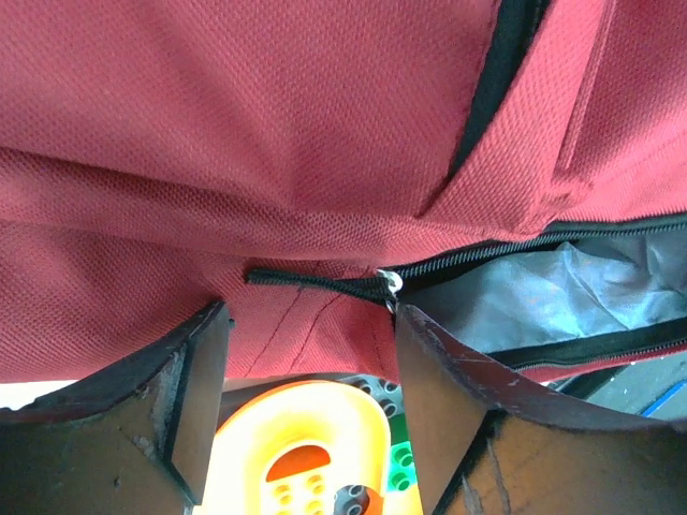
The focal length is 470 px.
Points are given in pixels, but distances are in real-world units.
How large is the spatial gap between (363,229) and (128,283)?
69 mm

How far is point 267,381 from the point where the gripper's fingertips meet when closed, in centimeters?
6.0

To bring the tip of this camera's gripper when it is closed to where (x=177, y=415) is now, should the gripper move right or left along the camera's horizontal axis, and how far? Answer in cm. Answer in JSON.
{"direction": "left", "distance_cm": 2.2}

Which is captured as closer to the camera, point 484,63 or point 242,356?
point 484,63

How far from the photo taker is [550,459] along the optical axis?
2.12 inches

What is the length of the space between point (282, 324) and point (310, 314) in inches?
0.41

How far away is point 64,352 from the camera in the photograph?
0.128 m

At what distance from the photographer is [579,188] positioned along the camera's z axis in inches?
5.01

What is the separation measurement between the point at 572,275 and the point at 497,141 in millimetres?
112

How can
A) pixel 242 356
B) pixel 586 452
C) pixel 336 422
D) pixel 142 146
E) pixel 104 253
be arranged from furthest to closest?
pixel 336 422, pixel 242 356, pixel 104 253, pixel 142 146, pixel 586 452

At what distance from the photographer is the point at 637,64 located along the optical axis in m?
0.119

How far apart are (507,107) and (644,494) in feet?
0.260

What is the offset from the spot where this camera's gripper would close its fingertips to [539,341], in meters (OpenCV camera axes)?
(0.087, 0.014, 0.038)

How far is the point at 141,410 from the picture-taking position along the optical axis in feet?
0.236

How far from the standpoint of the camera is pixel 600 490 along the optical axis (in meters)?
0.050

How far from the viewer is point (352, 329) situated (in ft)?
0.559

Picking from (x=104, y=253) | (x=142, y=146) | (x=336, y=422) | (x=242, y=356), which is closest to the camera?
(x=142, y=146)

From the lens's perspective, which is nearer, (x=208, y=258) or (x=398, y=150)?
(x=398, y=150)

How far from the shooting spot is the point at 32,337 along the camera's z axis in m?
0.123

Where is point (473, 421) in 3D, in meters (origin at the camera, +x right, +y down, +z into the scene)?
(0.021, 0.027, 0.077)

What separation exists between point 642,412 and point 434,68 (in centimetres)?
39.4

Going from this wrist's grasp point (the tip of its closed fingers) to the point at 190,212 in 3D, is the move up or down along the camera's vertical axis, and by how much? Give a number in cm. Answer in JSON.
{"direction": "up", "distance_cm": 3.0}

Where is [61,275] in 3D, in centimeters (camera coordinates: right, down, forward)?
(-7.8, 0.5, 12.2)

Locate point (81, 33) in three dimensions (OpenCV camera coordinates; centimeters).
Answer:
(-4.9, -4.2, 8.3)

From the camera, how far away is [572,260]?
19.6 centimetres

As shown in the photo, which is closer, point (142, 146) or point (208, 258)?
point (142, 146)
